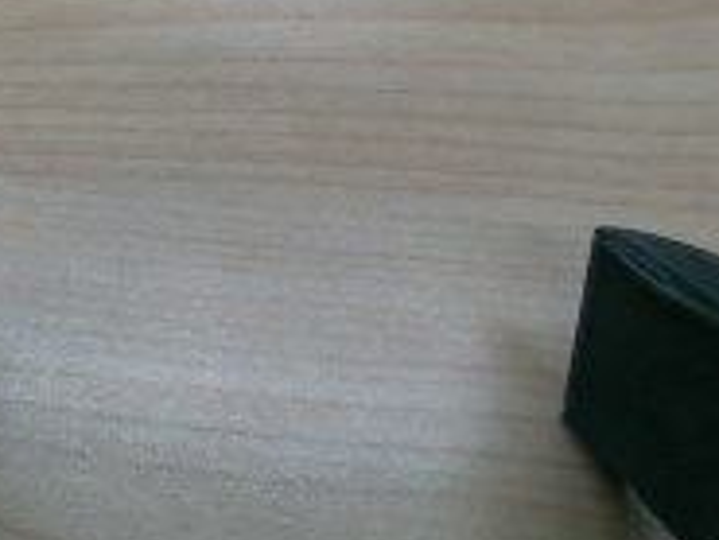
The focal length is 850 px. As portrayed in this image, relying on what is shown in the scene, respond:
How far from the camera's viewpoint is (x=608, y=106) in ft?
0.438

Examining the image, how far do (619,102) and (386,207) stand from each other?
41 mm

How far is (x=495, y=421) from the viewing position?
0.356 ft

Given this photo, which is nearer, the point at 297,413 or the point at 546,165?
the point at 297,413

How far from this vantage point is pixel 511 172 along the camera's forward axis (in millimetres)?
125

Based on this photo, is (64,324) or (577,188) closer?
(64,324)

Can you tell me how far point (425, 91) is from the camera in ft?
0.424

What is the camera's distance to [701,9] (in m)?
0.145

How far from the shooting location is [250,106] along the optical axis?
12.2 centimetres

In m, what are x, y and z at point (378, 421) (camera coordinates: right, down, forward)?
(0.002, 0.018, 0.106)

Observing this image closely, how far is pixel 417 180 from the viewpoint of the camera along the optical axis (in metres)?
0.122

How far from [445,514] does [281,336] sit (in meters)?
0.028

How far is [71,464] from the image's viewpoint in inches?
3.76

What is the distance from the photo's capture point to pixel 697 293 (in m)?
0.080

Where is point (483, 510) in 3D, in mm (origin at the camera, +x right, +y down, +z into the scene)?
(13, 27, 103)

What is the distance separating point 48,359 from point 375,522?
43 millimetres

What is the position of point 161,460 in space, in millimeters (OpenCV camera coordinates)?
(-23, 22, 98)

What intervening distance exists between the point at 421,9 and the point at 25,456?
0.090 metres

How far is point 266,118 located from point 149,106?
17 mm

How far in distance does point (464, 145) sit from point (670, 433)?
0.182ft
